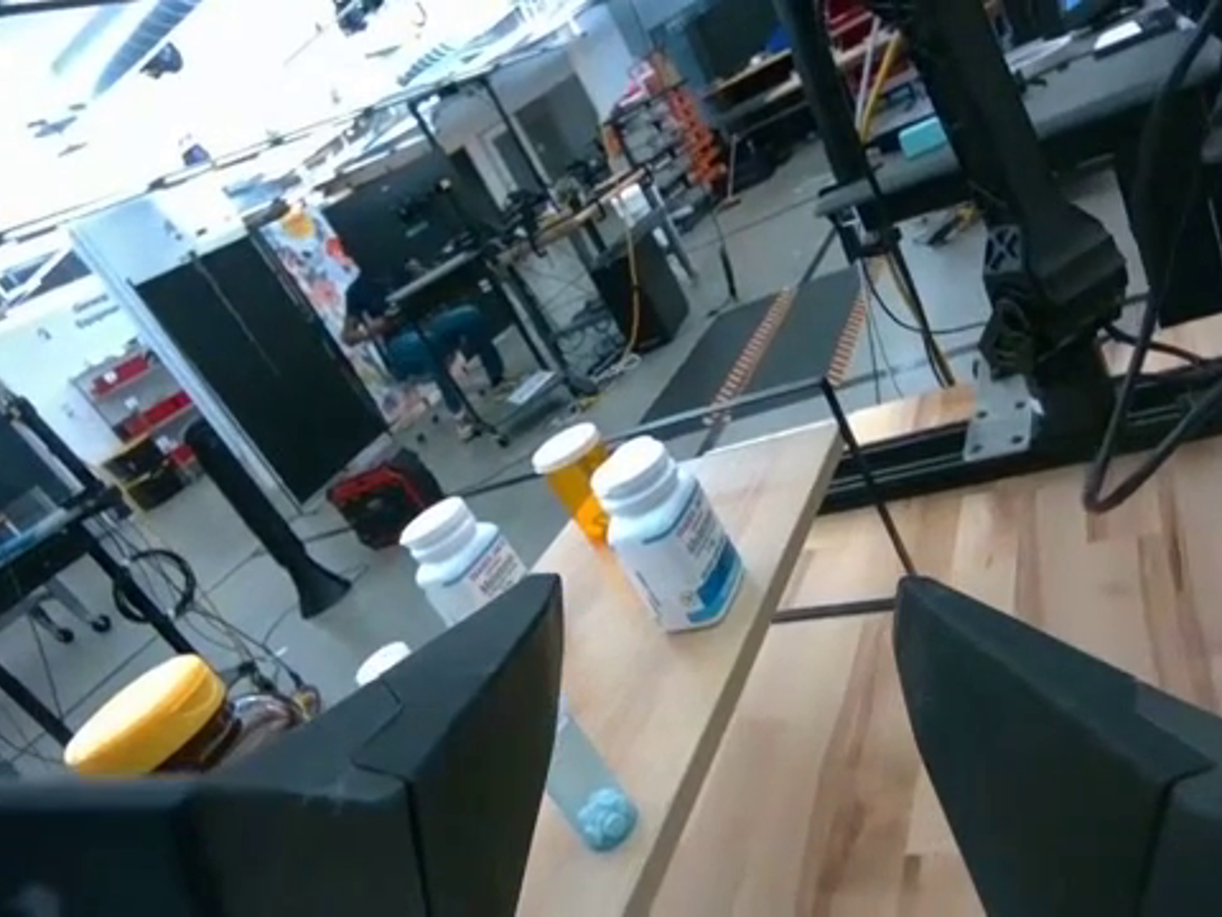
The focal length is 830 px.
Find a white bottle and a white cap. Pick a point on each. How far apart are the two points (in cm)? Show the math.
White bottle: at (668, 538), depth ~ 36.8 cm
White cap: at (574, 441), depth ~ 50.8 cm
Gap in the image plane ~ 7.3 cm
Depth gap = 50.8 - 36.8 = 14.0 cm
Total distance = sqrt(gap in the image plane**2 + depth gap**2) = sqrt(7.3**2 + 14.0**2) = 15.8 cm
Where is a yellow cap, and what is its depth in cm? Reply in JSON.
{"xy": [154, 714], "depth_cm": 25.1}
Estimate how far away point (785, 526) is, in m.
0.433
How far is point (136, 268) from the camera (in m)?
4.563
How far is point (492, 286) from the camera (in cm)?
430.5
